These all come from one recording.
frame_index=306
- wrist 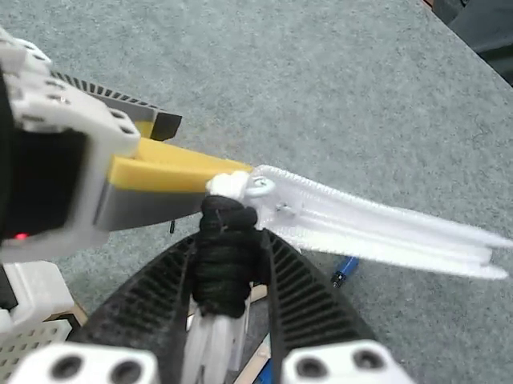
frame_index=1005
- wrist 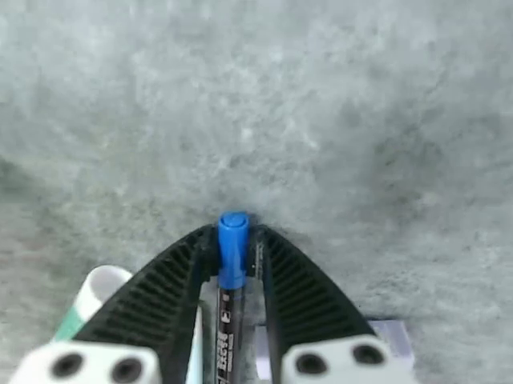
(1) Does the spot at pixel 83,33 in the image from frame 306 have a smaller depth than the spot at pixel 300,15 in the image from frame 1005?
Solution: No.
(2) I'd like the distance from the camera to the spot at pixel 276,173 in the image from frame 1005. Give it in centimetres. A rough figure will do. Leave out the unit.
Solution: 11
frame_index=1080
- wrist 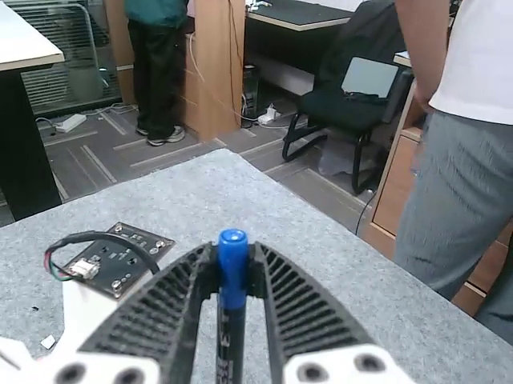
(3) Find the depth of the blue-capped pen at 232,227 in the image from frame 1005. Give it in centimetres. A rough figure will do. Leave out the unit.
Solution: 11
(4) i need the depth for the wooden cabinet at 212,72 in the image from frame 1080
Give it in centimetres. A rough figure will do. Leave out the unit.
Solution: 182
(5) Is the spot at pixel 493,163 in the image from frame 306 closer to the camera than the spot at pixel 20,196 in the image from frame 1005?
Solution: No.
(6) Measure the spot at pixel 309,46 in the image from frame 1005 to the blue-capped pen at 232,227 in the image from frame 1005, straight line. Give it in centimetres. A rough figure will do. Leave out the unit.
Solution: 6
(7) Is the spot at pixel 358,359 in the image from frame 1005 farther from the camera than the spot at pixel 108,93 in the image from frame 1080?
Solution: No.
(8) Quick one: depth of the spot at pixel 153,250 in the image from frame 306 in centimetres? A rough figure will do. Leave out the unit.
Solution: 32
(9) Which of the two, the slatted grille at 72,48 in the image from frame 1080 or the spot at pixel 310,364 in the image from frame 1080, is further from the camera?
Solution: slatted grille at 72,48 in the image from frame 1080
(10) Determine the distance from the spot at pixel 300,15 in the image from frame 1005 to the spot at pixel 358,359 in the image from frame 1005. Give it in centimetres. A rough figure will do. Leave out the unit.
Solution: 8
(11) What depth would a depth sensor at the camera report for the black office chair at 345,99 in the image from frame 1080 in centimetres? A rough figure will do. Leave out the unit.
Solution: 161
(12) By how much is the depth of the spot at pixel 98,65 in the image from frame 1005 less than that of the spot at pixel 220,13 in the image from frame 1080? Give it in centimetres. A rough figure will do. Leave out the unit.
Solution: 159
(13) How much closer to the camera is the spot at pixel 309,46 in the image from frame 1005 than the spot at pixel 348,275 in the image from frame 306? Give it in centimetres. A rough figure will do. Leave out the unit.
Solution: 24
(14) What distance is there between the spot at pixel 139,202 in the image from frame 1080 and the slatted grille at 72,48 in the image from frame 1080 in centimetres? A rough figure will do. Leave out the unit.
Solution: 198
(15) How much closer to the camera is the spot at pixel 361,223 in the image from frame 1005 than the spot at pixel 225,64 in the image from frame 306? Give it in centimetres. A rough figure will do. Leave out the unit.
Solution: 27
